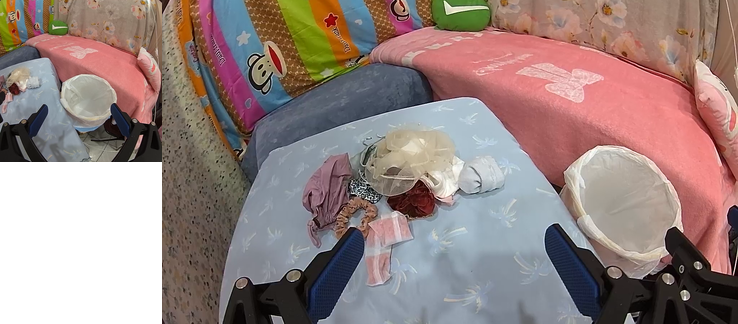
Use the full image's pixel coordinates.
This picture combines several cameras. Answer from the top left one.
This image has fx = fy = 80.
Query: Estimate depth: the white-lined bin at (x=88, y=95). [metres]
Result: The camera is 0.493 m from the white-lined bin at (x=88, y=95).
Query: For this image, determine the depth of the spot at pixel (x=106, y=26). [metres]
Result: Depth: 0.737 m.
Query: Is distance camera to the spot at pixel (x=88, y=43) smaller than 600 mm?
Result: no
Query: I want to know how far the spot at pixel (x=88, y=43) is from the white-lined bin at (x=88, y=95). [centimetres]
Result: About 58.5 cm, straight-line.
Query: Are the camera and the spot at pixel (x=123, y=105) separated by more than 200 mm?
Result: yes
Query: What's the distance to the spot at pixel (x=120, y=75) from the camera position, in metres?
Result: Its depth is about 0.412 m.
